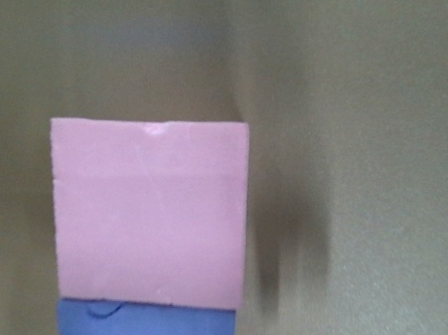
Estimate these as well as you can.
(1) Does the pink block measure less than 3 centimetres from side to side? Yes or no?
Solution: no
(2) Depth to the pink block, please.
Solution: Somewhere near 12.4 centimetres.
